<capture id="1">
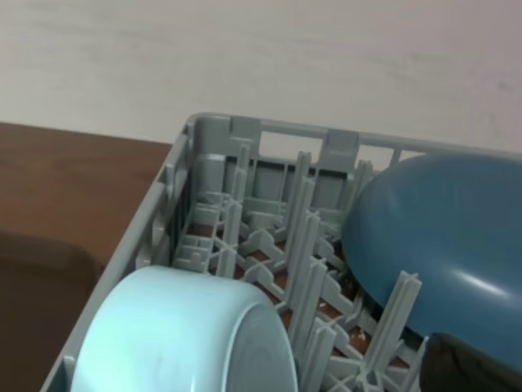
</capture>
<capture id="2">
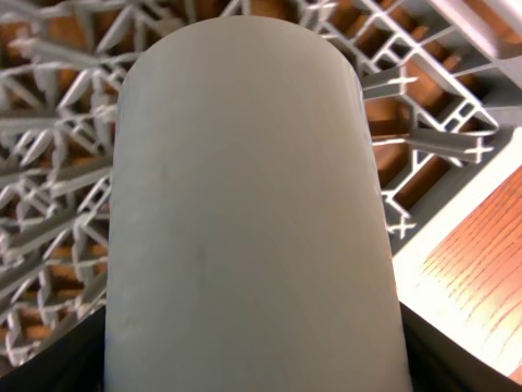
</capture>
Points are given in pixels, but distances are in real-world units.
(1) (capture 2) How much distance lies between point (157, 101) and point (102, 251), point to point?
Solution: ~9.4 inches
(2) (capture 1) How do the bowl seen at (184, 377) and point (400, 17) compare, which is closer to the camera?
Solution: The bowl seen at (184, 377)
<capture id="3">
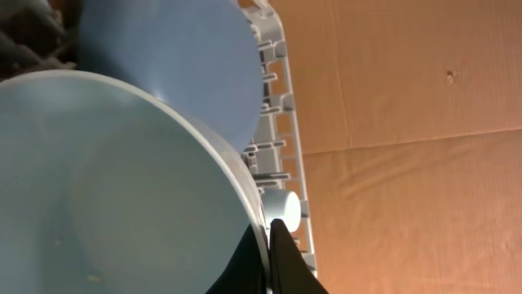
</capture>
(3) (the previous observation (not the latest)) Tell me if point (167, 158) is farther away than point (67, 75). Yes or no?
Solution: No
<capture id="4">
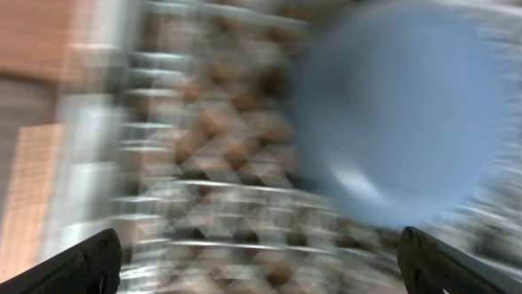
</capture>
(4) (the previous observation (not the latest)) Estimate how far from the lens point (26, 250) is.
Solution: ~4.6 inches
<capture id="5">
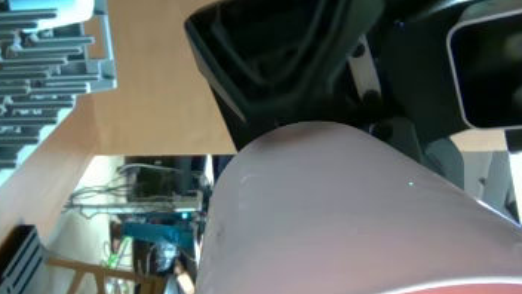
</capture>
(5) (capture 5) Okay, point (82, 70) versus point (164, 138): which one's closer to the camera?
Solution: Point (82, 70)
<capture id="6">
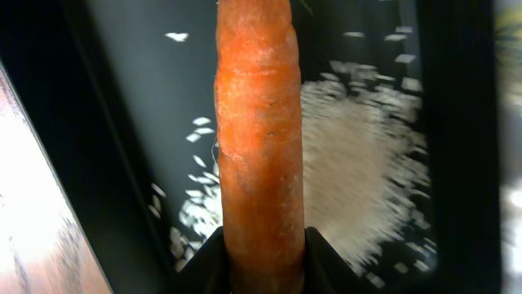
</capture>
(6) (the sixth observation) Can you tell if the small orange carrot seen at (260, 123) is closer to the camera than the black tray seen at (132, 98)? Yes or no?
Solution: Yes
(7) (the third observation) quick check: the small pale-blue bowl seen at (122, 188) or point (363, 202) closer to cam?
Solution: The small pale-blue bowl seen at (122, 188)
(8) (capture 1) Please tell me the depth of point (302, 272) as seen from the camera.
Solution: ~13.2 inches
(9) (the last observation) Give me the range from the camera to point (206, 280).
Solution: ~2.4 inches
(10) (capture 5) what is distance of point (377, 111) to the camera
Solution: ~7.9 inches
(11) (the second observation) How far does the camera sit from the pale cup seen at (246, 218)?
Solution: ~2.5 inches
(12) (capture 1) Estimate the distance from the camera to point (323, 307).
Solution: ~14.5 inches
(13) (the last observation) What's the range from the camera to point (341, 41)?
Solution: ~5.6 inches
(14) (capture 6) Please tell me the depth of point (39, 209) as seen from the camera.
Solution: ~4.7 inches
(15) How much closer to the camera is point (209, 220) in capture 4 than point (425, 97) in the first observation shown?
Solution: 12.5 inches
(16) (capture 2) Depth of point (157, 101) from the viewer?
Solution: ~3.0 inches
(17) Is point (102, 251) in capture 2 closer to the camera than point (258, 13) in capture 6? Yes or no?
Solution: No
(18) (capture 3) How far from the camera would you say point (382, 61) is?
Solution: ~21.0 inches
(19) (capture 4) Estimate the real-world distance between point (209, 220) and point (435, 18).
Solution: ~9.7 inches
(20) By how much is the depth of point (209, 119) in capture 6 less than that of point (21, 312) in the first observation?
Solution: 6.8 inches
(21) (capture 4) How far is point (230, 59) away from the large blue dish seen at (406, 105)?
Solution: ~6.5 inches
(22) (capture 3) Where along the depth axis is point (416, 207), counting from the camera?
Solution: ~20.6 inches
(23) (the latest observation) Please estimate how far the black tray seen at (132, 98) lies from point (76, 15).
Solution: ~1.5 inches
